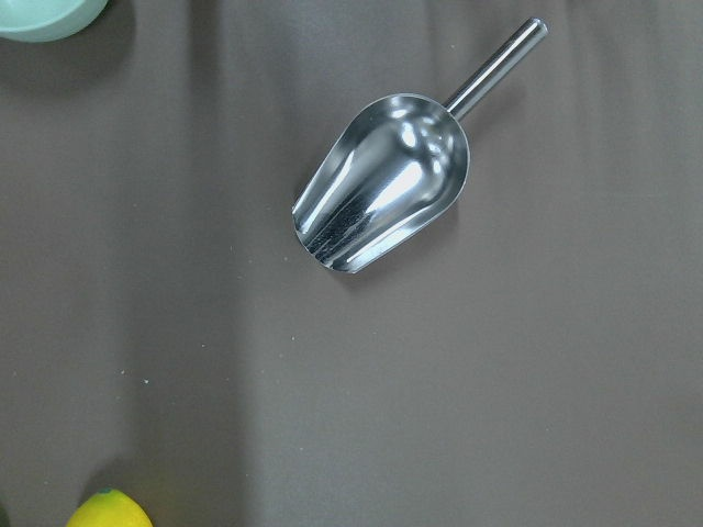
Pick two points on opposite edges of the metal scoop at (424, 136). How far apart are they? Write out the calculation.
Actual span ≈ 8.3 cm
Edges: (382, 98), (467, 174)
Span in the image = √((467 − 382)² + (174 − 98)²) = 114 px
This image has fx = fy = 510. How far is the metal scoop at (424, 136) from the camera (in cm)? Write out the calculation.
Distance from the camera = focal length × actual span / span in the image = 510 × 8.3 / 114 = 37.1 cm
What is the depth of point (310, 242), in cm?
39.1
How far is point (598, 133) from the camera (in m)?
0.42
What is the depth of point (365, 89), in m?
0.41
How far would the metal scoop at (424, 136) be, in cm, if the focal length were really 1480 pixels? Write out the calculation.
Distance from the camera = focal length × actual span / span in the image = 1480 × 8.3 / 114 = 107.8 cm
